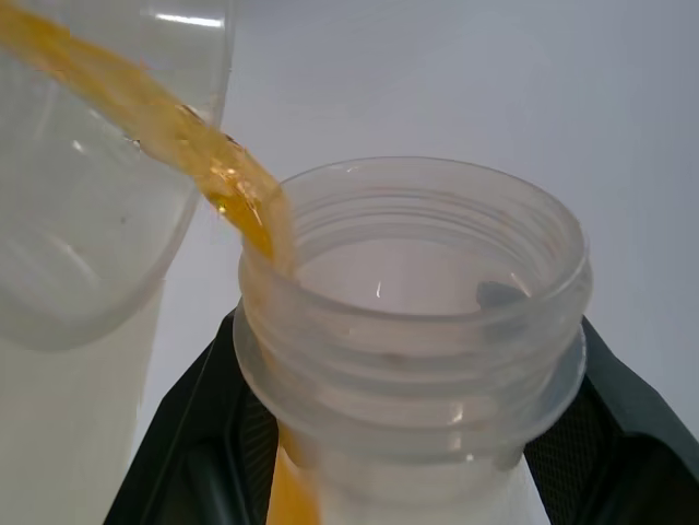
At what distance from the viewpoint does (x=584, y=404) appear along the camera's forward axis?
66mm

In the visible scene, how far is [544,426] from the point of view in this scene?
2.77 inches

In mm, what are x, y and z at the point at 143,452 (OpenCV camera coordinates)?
(-29, 28, 62)

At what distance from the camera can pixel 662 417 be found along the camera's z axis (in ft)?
0.20

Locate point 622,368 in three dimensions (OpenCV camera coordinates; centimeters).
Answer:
(4.5, 1.7, 6.9)

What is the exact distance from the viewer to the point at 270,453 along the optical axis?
0.07m

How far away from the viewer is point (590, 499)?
0.211 feet

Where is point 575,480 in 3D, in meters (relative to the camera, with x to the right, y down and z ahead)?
(0.037, 0.035, 0.067)

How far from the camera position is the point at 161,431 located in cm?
6.3

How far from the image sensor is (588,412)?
6.5cm

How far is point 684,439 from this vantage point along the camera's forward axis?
6.0 centimetres

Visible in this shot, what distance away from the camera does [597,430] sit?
2.49 inches
